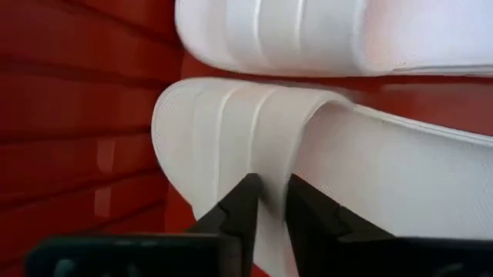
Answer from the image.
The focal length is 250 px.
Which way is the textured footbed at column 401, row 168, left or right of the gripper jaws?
right
